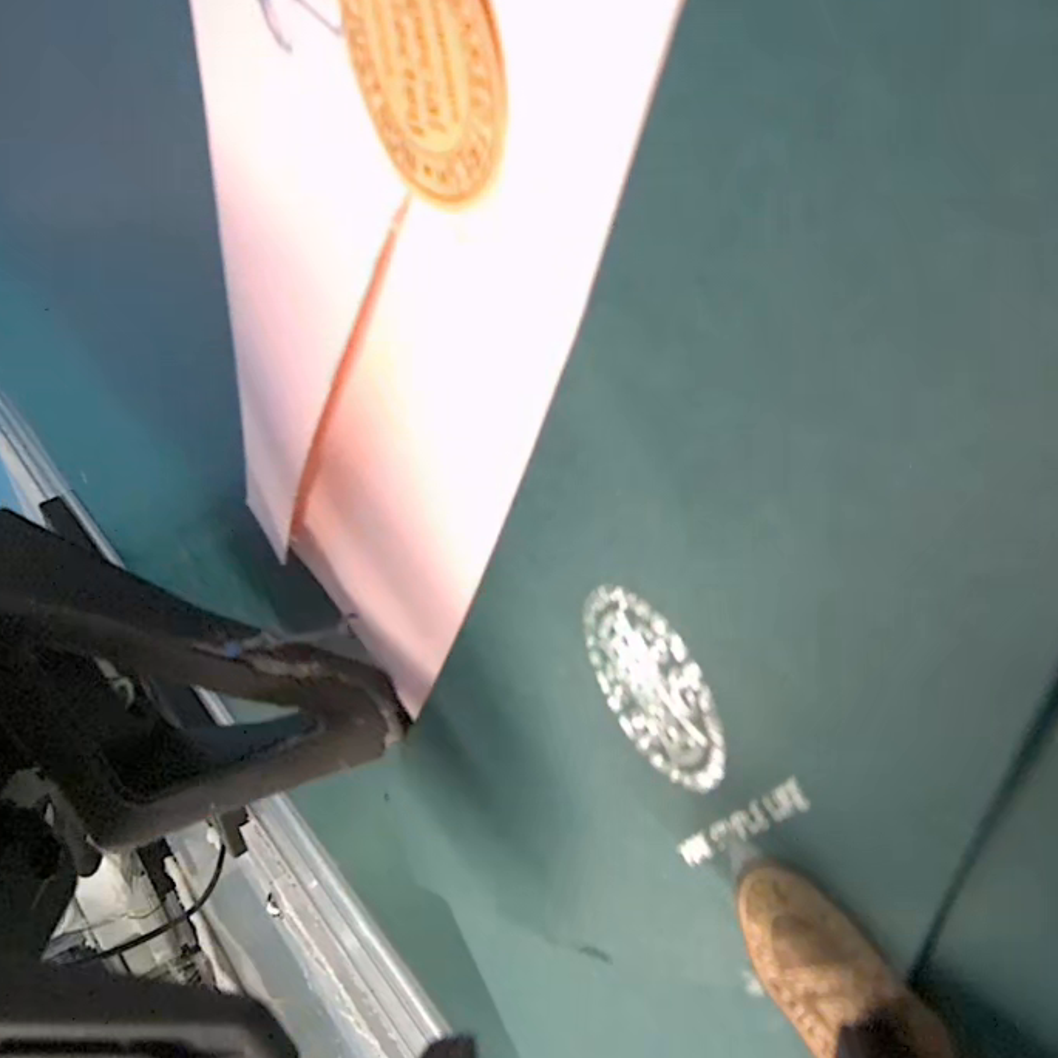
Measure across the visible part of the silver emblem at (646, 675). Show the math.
Actual span: about 2.1 cm
Edges: (596, 589), (712, 788)
Apparent span = sqrt((712 - 596)^2 + (788 - 589)^2) = 230 px
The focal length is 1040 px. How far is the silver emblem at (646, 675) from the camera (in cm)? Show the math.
Depth = focal length * actual span / apparent span = 1040 * 2.1 / 230 = 9.5 cm
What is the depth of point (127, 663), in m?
0.17
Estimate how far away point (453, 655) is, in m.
0.14
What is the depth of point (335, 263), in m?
0.12
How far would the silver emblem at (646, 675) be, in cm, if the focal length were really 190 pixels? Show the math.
Depth = focal length * actual span / apparent span = 190 * 2.1 / 230 = 1.7 cm
